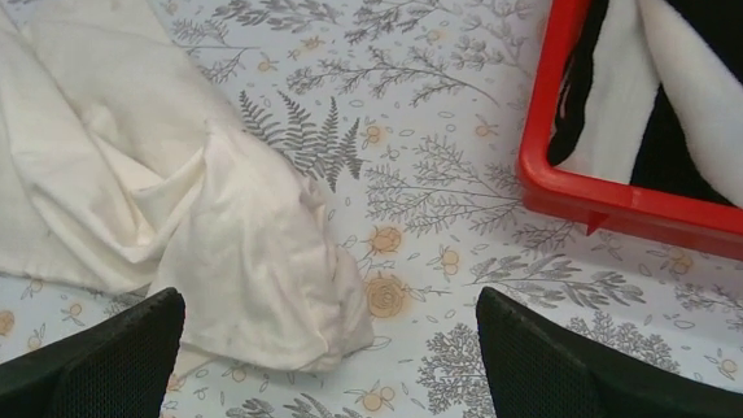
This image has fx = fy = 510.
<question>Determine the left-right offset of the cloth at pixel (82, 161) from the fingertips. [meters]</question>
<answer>left by 0.173 meters</answer>
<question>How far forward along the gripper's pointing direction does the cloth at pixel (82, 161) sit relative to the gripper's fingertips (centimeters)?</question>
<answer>approx. 18.2 centimeters</answer>
